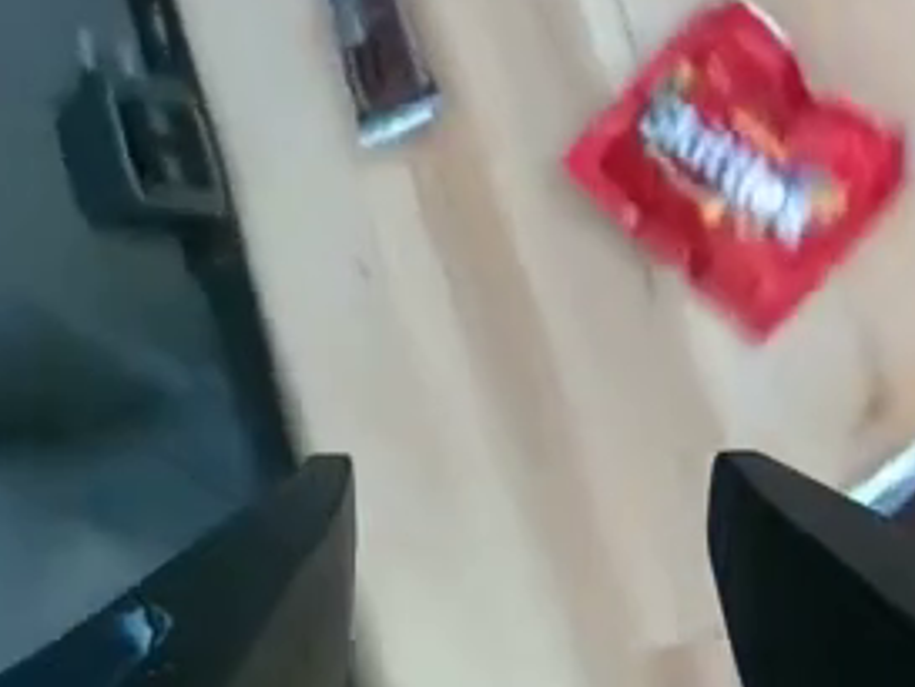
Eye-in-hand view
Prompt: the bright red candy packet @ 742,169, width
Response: 8.0 centimeters

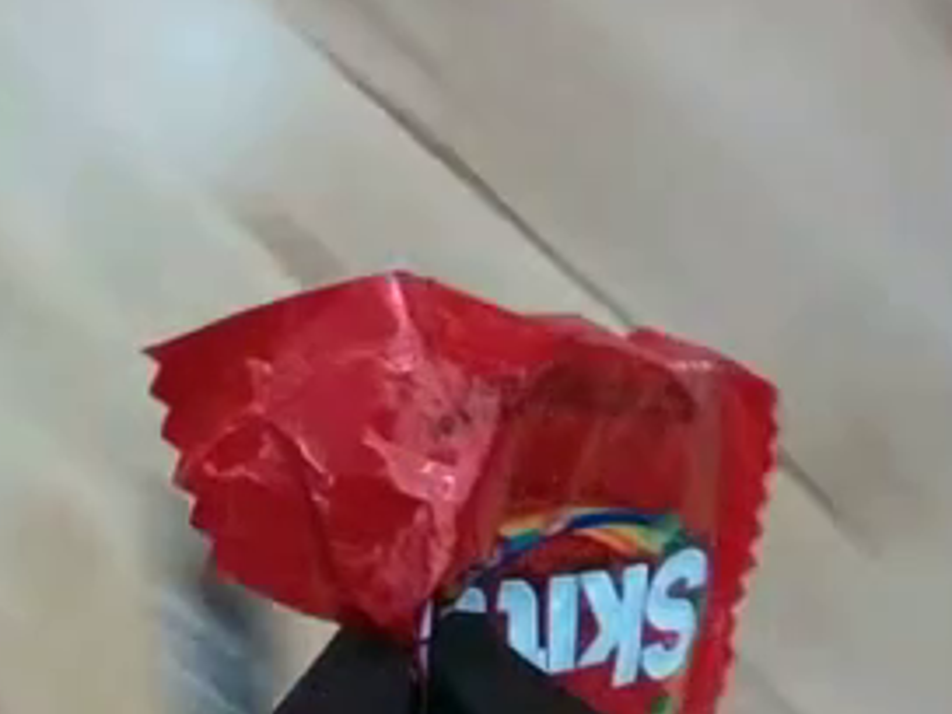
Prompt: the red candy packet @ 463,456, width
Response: 3.2 centimeters

